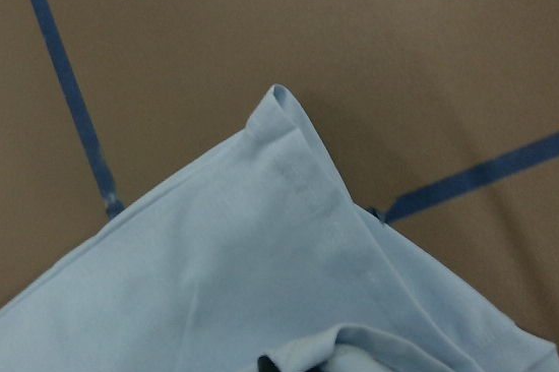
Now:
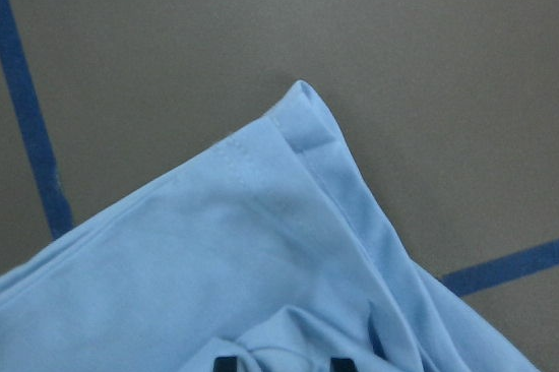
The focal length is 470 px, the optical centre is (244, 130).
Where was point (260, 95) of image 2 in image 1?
[236, 74]
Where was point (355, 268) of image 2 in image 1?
[311, 194]
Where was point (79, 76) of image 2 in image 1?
[109, 80]
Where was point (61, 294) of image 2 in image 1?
[109, 233]
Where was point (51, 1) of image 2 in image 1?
[86, 31]
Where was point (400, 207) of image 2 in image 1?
[353, 146]
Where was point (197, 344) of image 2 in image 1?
[204, 262]
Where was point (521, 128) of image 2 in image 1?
[452, 68]
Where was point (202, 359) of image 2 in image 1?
[207, 272]
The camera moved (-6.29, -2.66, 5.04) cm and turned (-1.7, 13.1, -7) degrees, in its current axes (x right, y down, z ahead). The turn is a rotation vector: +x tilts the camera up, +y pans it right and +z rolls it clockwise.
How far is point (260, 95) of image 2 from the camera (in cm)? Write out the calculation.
In image 1: (236, 74)
Lens distortion: small
Without the rotation = (236, 74) rotated by (1.7, -13.1, 7) degrees = (134, 51)
Parallax in x = 134 - 260 = -126 px
Pixels from centre = 134 - 244 = -110 px
Depth = (focal length * move right - pixels from centre * move ahead) / parallax = (470 * (-6.29) - (-110) * 5.04) / (-126) = (-2956.3 - (-554.4)) / (-126) = -2401.9 / (-126) = 19.1 cm
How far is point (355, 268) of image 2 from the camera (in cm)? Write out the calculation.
In image 1: (311, 194)
Lens distortion: small
Without the rotation = (311, 194) rotated by (1.7, -13.1, 7) degrees = (196, 181)
Parallax in x = 196 - 355 = -159 px
Pixels from centre = 196 - 244 = -48 px
Depth = (focal length * move right - pixels from centre * move ahead) / parallax = (470 * (-6.29) - (-48) * 5.04) / (-159) = (-2956.3 - (-241.92)) / (-159) = -2714.38 / (-159) = 17.1 cm
